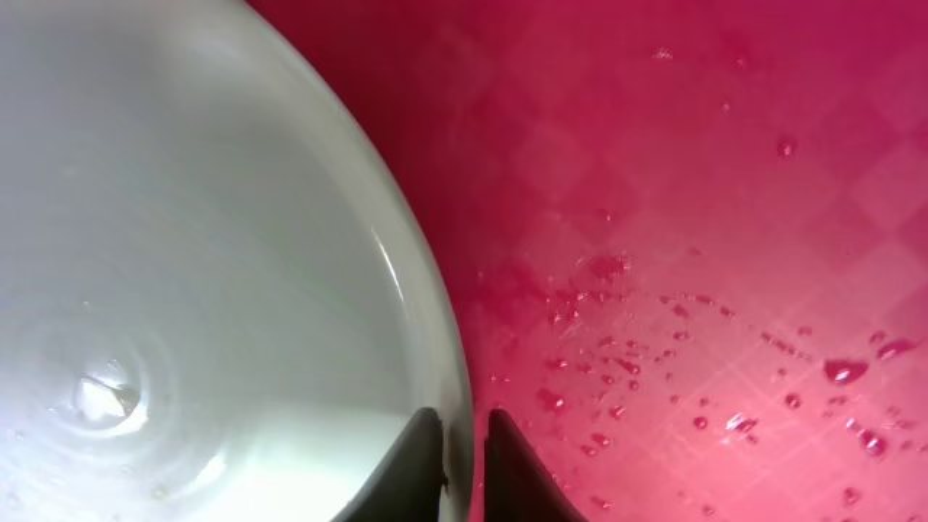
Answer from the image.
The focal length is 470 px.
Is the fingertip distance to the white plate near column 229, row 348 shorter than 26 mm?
Nope.
